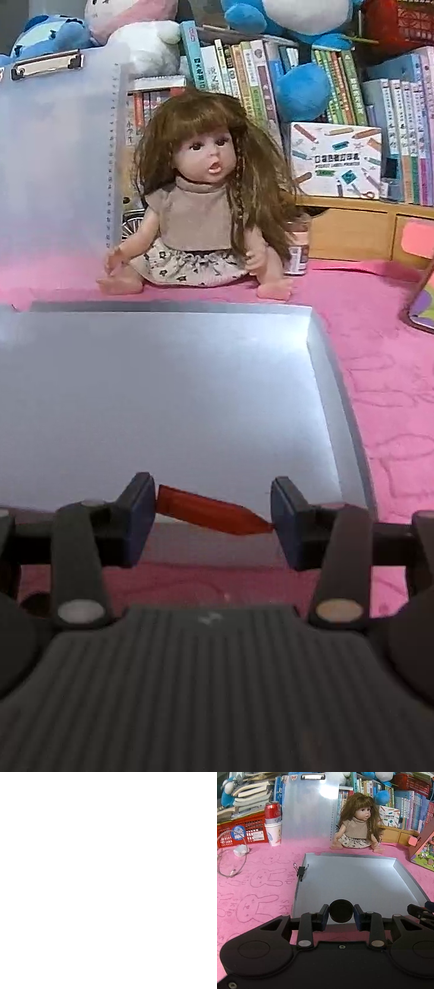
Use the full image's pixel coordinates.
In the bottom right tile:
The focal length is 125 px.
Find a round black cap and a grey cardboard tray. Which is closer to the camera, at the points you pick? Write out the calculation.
Round black cap: pixel (341, 913), depth: about 15.8 cm
Grey cardboard tray: pixel (359, 889), depth: about 30.1 cm
Depths: 15.8 < 30.1
Closer to the camera: round black cap
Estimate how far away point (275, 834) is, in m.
0.43
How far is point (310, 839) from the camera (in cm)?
47.2
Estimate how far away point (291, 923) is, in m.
0.09
